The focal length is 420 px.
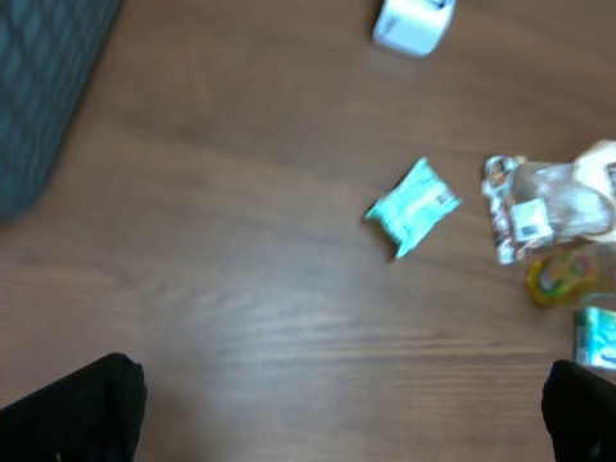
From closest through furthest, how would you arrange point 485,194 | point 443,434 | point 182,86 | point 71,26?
point 71,26, point 443,434, point 182,86, point 485,194

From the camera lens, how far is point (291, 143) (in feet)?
1.704

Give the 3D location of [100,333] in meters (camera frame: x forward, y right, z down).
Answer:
(0.421, -0.201, 0.100)

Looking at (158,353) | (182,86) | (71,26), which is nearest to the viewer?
(71,26)

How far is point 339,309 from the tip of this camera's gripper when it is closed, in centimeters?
38.4

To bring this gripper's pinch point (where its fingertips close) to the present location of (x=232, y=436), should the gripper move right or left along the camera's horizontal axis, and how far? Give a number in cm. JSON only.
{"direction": "left", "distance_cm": 8.0}

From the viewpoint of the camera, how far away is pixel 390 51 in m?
0.592

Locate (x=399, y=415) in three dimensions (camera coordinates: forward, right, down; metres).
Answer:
(0.454, 0.102, 0.204)

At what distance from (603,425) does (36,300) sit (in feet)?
1.540

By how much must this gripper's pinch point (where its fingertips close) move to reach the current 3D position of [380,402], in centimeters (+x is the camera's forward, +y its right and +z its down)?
(35.9, 7.4, 15.5)

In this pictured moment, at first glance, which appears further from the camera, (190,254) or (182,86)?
(182,86)

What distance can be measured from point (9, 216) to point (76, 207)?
57 mm

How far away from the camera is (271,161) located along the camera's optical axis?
507 mm

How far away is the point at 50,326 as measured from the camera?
16.32 inches

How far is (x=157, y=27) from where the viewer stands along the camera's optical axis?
52.7 centimetres

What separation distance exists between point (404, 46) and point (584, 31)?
376mm

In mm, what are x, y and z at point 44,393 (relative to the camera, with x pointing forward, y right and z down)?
(76, -46, 28)

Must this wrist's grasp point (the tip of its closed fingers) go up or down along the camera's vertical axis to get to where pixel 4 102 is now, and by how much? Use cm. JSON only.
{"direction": "up", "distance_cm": 12.8}

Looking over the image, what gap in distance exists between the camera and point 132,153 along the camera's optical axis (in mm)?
477

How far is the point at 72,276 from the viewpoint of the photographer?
430 mm

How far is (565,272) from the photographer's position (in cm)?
47.0

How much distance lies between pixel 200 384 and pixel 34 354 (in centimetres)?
15.4

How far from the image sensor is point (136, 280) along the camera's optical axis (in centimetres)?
44.1

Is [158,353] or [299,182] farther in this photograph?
[299,182]

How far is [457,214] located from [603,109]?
0.362m

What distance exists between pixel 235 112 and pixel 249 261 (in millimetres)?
185

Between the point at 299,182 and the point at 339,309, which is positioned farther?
the point at 299,182
